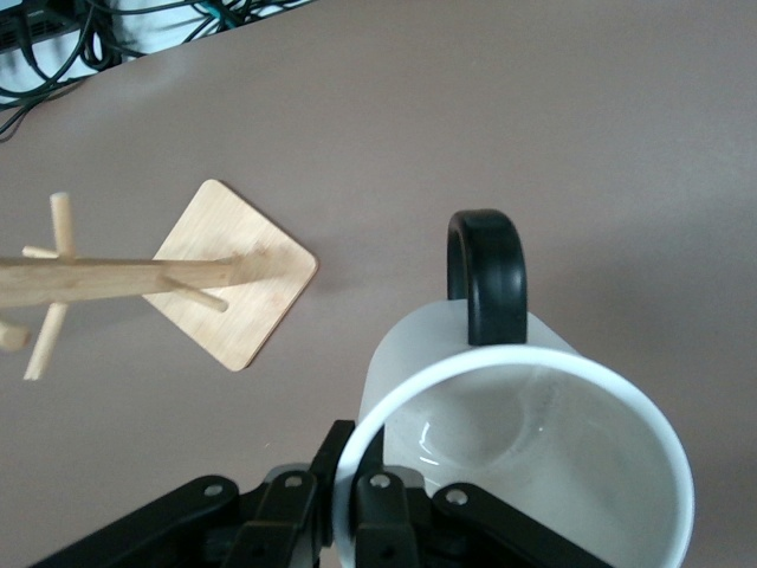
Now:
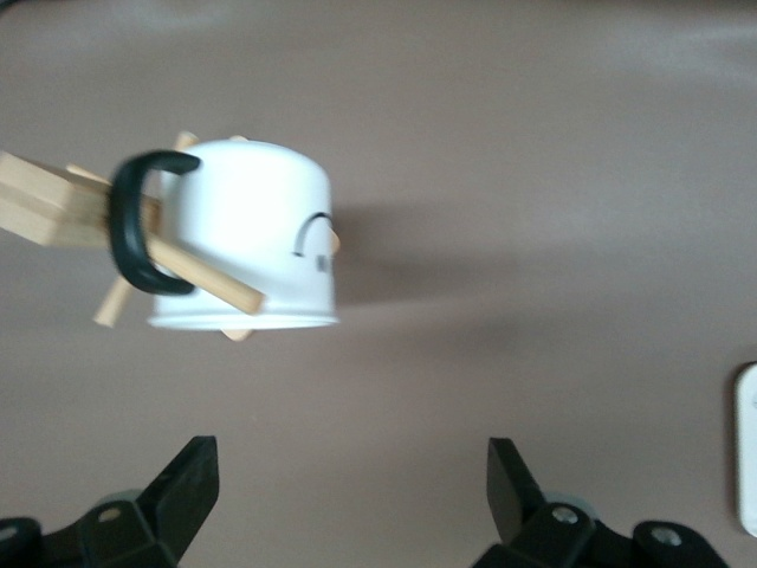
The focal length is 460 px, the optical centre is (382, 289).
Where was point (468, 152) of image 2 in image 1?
[434, 145]
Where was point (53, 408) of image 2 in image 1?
[100, 448]
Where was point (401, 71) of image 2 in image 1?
[351, 79]
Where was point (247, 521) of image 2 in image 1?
hidden
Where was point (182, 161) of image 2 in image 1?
moved
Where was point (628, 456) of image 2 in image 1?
[690, 462]
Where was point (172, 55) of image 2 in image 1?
[147, 118]
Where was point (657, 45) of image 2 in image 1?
out of view
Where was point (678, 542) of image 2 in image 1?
on the gripper
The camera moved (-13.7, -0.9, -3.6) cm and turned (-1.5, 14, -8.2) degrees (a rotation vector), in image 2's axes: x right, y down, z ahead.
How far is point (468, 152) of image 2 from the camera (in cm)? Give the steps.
Match in image 1: (434, 145)
Lens distortion: small
With the camera's turn undone = (434, 145) rotated by (1.5, -14, 8.2) degrees = (342, 133)
Parallax in x = 342 - 468 = -126 px
Pixels from centre = 342 - 382 = -40 px
Depth = (focal length * move right - pixels from centre * move ahead) / parallax = (460 * (-13.7) - (-40) * (-3.6)) / (-126) = (-6302 - 144) / (-126) = -6446 / (-126) = 51.2 cm
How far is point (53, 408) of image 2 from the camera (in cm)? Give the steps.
Match in image 1: (100, 448)
Lens distortion: small
With the camera's turn undone = (100, 448) rotated by (1.5, -14, 8.2) degrees = (-108, 409)
Parallax in x = -108 - 53 = -161 px
Pixels from centre = -108 - 382 = -490 px
Depth = (focal length * move right - pixels from centre * move ahead) / parallax = (460 * (-13.7) - (-490) * (-3.6)) / (-161) = (-6302 - 1764) / (-161) = -8066 / (-161) = 50.1 cm
